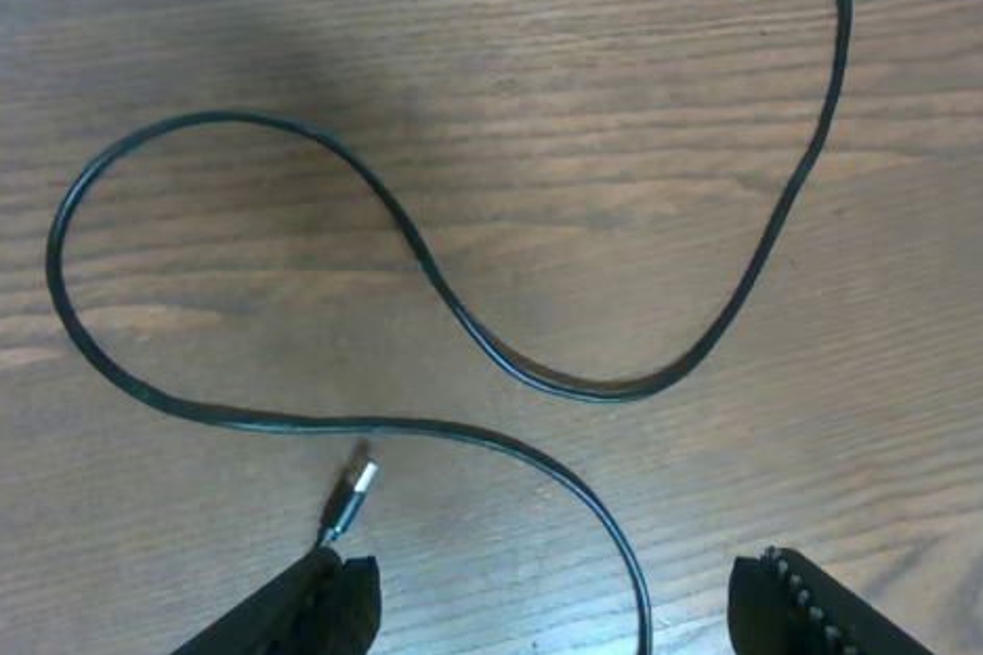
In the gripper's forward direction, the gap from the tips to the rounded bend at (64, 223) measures 19.6 centimeters.
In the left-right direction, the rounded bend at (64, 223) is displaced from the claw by 19.9 centimeters to the left.
